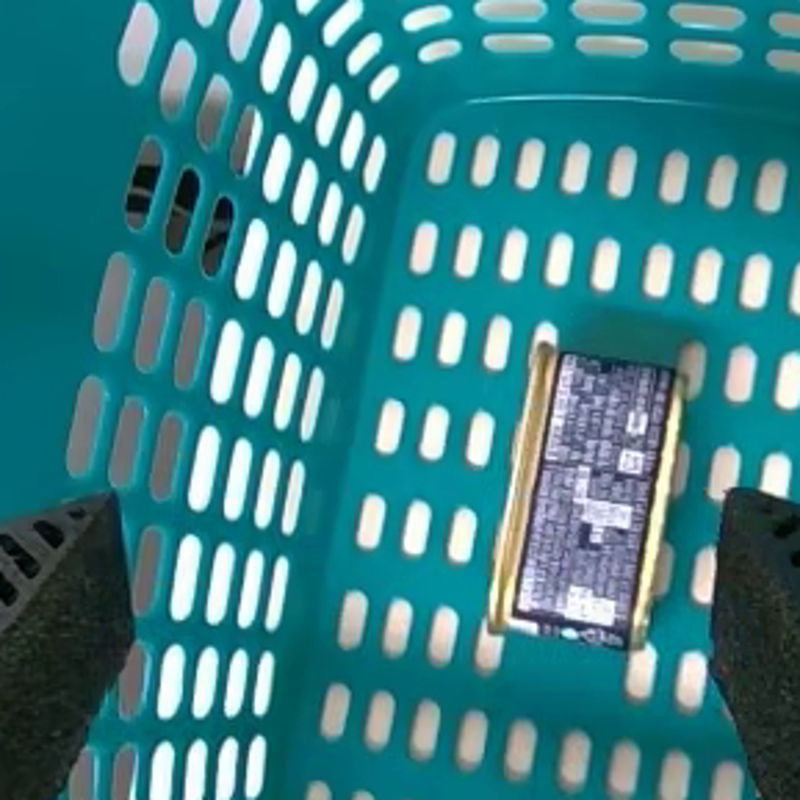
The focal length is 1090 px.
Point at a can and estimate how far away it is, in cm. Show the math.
Location: (585, 502)
Edge pixels: (564, 638), (611, 359)
Size in the image = sqrt((611 - 564)^2 + (638 - 359)^2) = 283 px
Physical size ≈ 9.1 cm
Depth = focal length * physical size / size in the image = 1090 * 9.1 / 283 = 35.0 cm
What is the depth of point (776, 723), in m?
0.11
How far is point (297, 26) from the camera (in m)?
0.34
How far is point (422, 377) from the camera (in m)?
0.42
